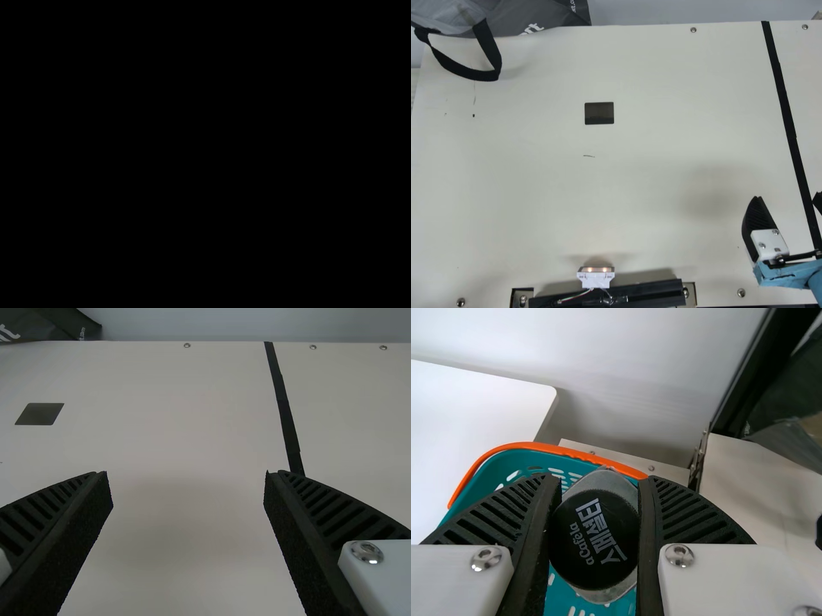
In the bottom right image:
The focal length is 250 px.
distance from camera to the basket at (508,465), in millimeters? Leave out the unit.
380
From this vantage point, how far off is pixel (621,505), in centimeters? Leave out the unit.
10.1
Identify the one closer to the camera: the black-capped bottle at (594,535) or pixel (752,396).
black-capped bottle at (594,535)
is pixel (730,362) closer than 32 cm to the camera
nope
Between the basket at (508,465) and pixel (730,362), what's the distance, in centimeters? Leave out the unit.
46.2
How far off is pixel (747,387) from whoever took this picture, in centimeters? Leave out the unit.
33.4
